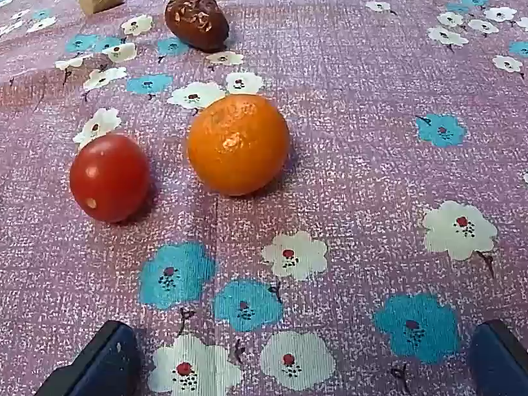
[request] To end up at the orange at (240, 137), should the tomato at (110, 181) be nudged left or right?
[reply] right
[request] width of the orange at (240, 137) more than 0.6 inches?
[reply] yes
